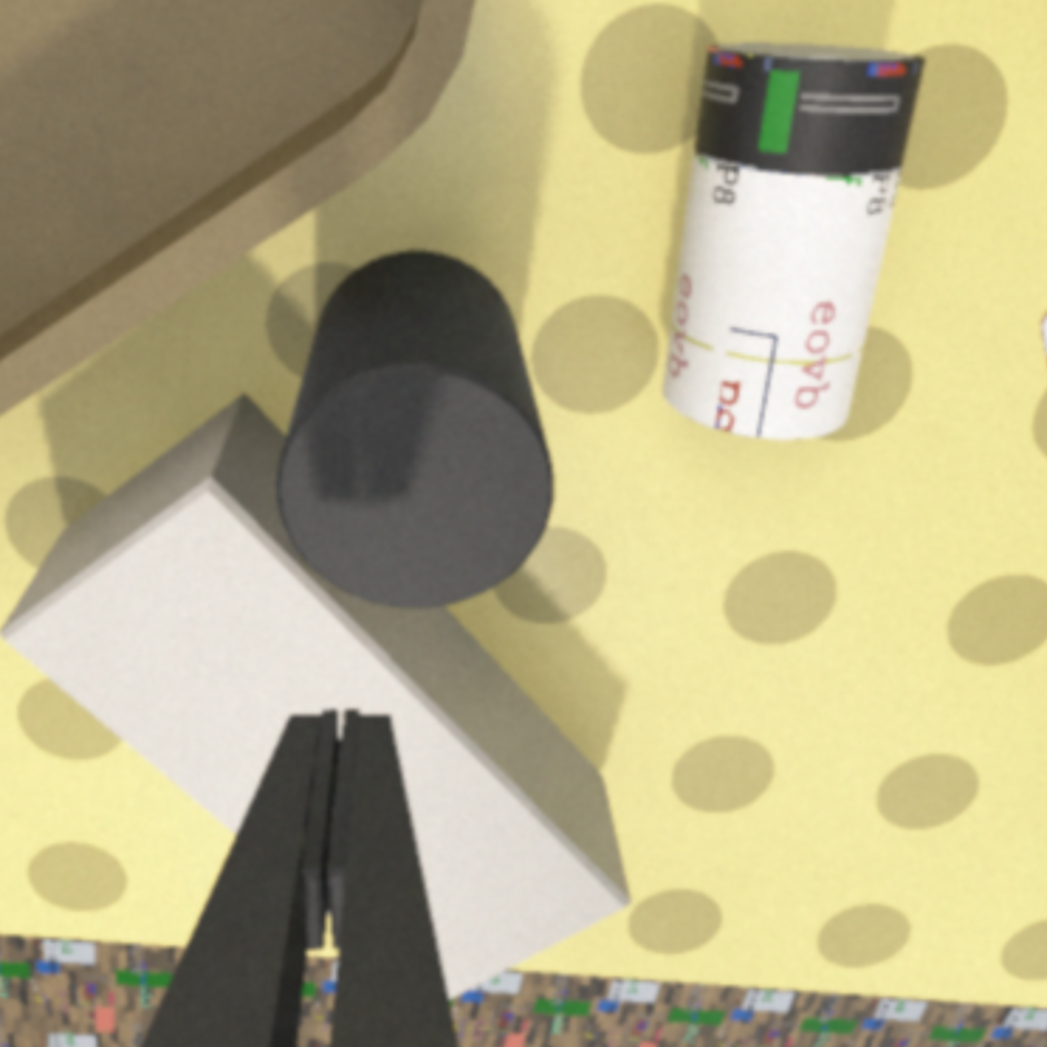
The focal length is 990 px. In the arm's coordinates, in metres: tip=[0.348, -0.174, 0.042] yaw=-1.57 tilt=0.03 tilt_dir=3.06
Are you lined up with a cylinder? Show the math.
Cylinder: at (416, 438)
Spot straight below the gripper: (372, 439)
Error right in the image ≈ 0.009 m
Error up in the image ≈ 0.029 m
Image right, in the arm's axes = (cos(yaw), sin(yaw)) = (cos(-1.57), sin(-1.57)) = (0.001, -1.000)
Image up, in the arm's axes = (-sin(yaw), cos(yaw)) = (1.000, 0.001)
Move = error right × image right + error up × image up = 0.009 × (0.001, -1.000) + 0.029 × (1.000, 0.001) = (0.029, -0.009) m
Target = tip + move = (0.348, -0.174) + (0.029, -0.009) = (0.377, -0.183) m
Length of the move = √(0.029² + (-0.009)²) = 0.030 m
Lined up (within 0.02 m)? 0.030 ≥ 0.02, so no
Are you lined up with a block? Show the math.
Block: at (266, 639)
Spot straight below the gripper: (372, 439)
Error right in the image ≈ -0.018 m
Error up in the image ≈ -0.021 m
Image right, in the arm's axes = (cos(yaw), sin(yaw)) = (cos(-1.57), sin(-1.57)) = (0.001, -1.000)
Image up, in the arm's axes = (-sin(yaw), cos(yaw)) = (1.000, 0.001)
Move = error right × image right + error up × image up = -0.018 × (0.001, -1.000) + (-0.021) × (1.000, 0.001) = (-0.021, 0.018) m
Target = tip + move = (0.348, -0.174) + (-0.021, 0.018) = (0.327, -0.156) m
Length of the move = √((-0.021)² + 0.018²) = 0.028 m
Lined up (within 0.02 m)? 0.028 ≥ 0.02, so no
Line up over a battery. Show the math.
Battery: at (785, 232)
Spot straight below the gripper: (372, 439)
Error right in the image ≈ 0.067 m
Error up in the image ≈ 0.051 m
Image right, in the arm's axes = (cos(yaw), sin(yaw)) = (cos(-1.57), sin(-1.57)) = (0.001, -1.000)
Image up, in the arm's axes = (-sin(yaw), cos(yaw)) = (1.000, 0.001)
Move = error right × image right + error up × image up = 0.067 × (0.001, -1.000) + 0.051 × (1.000, 0.001) = (0.051, -0.067) m
Target = tip + move = (0.348, -0.174) + (0.051, -0.067) = (0.399, -0.241) m
Length of the move = √(0.051² + (-0.067)²) = 0.084 m
Lined up before the move (within 0.02 m)? 0.084 ≥ 0.02, so no
